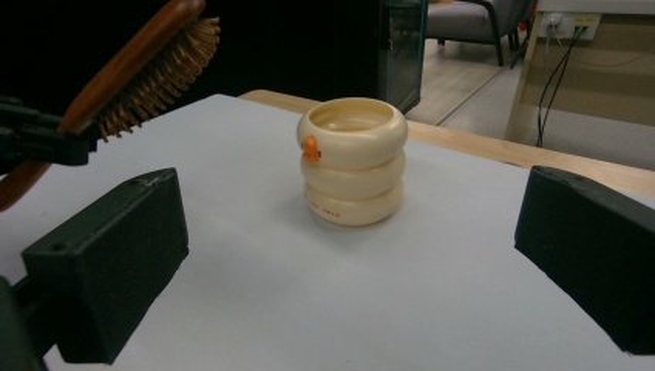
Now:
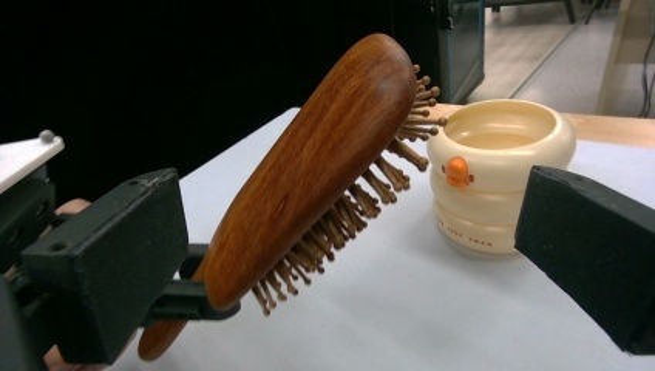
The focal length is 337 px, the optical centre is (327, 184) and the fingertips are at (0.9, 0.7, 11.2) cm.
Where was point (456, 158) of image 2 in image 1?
[310, 136]
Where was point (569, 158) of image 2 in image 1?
[400, 145]
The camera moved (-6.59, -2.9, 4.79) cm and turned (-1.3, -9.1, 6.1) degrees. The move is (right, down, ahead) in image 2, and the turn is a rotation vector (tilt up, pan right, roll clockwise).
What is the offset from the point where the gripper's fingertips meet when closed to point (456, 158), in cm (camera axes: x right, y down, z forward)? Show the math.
In image 1: (310, 136)
Lens distortion: small
Corrected for the turn = (310, 136) rotated by (1.3, 9.1, -6.1) degrees = (358, 127)
Parallax in x = 358 - 456 = -98 px
Pixels from centre = 358 - 327 = 31 px
Depth = (focal length * move right - pixels from centre * move ahead) / parallax = (337 * (-6.59) - 31 * 4.79) / (-98) = (-2220.83 - 148.49) / (-98) = -2369.32 / (-98) = 24.2 cm
Right of the camera = (x - centre x) * depth / focal length = (456 - 327) * 24.2 / 337 = 9.3 cm
Down from the camera = (y - centre y) * depth / focal length = (158 - 184) * 24.2 / 337 = -1.9 cm
Offset = (right, down, depth) - fingertips = (9.3, -1.9, 24.2) - (0.9, 0.7, 11.2) = (8.4, -2.6, 13.0) cm
Would closing now pinch that exact spot? no
